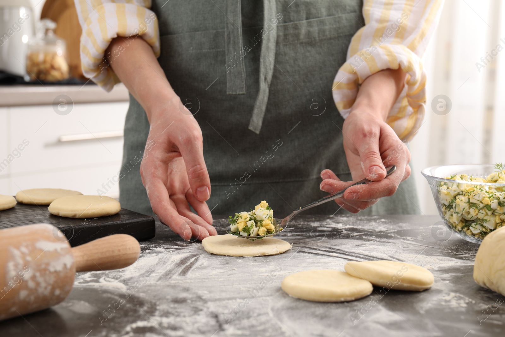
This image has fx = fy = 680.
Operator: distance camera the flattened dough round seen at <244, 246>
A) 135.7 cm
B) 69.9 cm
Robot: B
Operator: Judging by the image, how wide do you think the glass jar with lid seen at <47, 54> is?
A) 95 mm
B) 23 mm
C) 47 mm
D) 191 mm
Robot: A
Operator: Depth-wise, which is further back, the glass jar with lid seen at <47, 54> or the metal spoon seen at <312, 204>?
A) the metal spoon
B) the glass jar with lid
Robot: B
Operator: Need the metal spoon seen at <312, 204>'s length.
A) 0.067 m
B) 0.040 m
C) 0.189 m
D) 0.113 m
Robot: C
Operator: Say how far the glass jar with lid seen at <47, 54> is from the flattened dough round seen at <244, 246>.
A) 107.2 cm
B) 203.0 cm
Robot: A
